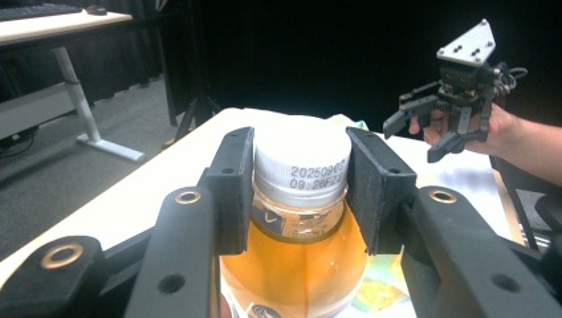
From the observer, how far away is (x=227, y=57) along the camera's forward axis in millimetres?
1558

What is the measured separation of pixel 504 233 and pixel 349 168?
40.8 cm

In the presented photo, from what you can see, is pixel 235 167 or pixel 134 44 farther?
pixel 134 44

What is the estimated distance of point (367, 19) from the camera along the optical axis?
1.15m

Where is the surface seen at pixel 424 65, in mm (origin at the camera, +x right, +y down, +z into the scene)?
(567, -369, 1127)

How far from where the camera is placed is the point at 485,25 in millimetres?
356

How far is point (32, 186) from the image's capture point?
55.83 inches

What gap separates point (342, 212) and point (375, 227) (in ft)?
0.09

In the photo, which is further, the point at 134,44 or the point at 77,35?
the point at 134,44

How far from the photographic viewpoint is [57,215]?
1.26m

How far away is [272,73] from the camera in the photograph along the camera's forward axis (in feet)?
4.86

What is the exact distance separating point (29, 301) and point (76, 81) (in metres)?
1.84

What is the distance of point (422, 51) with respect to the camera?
43.66 inches

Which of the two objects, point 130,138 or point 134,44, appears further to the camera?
point 134,44

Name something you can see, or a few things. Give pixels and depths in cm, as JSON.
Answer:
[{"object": "white cap", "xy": [301, 159], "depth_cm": 8.9}]

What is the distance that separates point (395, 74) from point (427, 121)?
86.9cm

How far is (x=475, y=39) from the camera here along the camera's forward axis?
1.151ft

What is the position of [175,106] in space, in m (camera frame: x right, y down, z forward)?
(-0.579, -0.289, 1.579)
